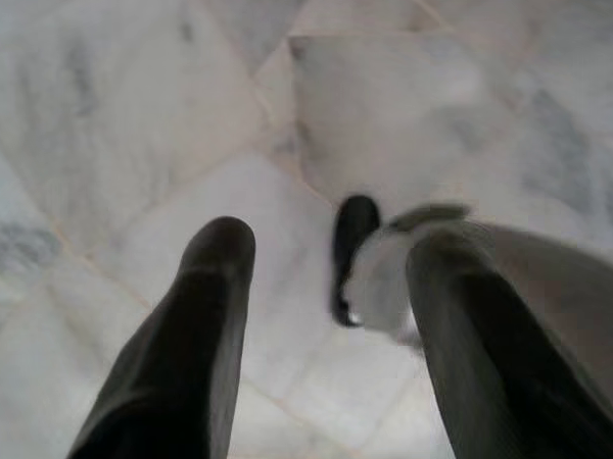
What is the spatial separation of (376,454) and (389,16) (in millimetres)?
664

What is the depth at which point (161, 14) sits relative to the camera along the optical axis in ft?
1.97

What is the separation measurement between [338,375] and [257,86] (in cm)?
45.2

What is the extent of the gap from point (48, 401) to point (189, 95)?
52.0 centimetres

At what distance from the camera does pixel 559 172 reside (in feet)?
2.06

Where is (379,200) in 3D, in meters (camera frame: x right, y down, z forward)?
(0.109, -0.043, 0.622)

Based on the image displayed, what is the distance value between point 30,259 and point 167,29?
40.2 centimetres

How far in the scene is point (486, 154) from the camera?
622 mm

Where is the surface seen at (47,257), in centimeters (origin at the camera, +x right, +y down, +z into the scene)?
(-39.2, 4.3, 62.1)

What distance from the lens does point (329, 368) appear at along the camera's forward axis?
24.99 inches

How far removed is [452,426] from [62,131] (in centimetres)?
68.2

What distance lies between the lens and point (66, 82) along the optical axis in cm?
60.6

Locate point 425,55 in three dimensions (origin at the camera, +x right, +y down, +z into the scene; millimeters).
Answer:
(175, -256, 609)

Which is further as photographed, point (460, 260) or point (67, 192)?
point (67, 192)

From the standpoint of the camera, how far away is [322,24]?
603 millimetres

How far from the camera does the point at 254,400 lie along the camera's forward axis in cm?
63.7

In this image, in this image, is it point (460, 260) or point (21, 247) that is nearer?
point (460, 260)

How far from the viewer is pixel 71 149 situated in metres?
0.61

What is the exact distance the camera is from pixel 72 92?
60.7 centimetres

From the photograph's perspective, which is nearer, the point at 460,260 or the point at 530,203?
the point at 460,260

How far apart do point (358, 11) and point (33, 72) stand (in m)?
0.48
